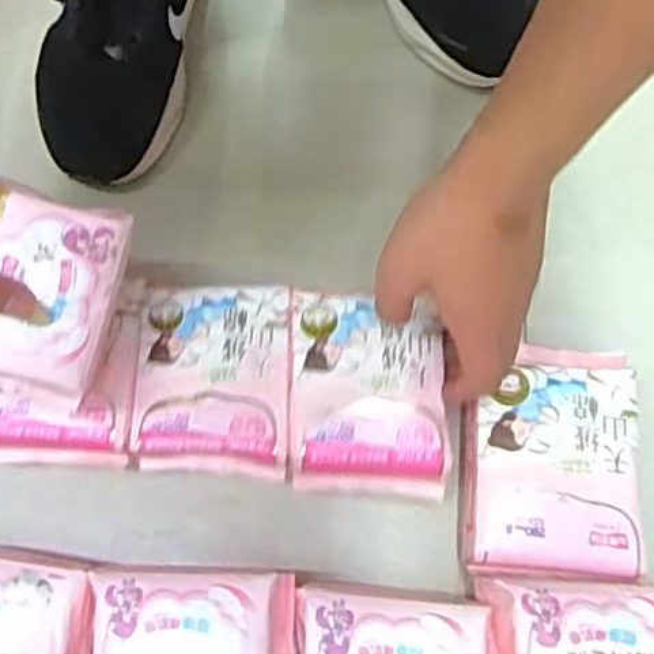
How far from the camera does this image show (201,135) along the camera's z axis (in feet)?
1.985

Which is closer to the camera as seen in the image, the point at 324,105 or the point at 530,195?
the point at 530,195

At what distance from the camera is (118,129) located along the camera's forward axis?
56.3 centimetres

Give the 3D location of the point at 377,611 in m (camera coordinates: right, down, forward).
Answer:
(0.026, 0.150, 0.425)

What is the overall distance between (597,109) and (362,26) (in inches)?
13.62

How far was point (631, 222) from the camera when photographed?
0.579 meters

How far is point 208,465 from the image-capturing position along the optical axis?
49.0 cm

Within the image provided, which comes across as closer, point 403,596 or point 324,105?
point 403,596

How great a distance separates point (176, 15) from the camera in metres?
0.581

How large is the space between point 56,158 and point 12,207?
178 millimetres

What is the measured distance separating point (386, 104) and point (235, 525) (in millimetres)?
339

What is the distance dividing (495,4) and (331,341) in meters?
0.305

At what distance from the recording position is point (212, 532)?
50.7 centimetres

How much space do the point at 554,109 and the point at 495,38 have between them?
30.0 centimetres

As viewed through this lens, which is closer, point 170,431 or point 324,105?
point 170,431

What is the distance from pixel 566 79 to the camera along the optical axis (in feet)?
1.056

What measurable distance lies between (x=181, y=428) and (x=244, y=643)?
0.127 meters

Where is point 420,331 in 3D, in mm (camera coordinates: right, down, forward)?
(58, 2, 495)

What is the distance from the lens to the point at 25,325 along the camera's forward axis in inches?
16.07

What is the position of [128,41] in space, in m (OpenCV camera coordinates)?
(-0.144, -0.207, 0.555)

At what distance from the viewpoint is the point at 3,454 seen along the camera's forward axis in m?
0.487

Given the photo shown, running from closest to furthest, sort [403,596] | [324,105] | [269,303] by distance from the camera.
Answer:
1. [403,596]
2. [269,303]
3. [324,105]

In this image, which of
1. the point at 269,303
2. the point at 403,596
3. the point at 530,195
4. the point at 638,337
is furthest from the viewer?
the point at 638,337
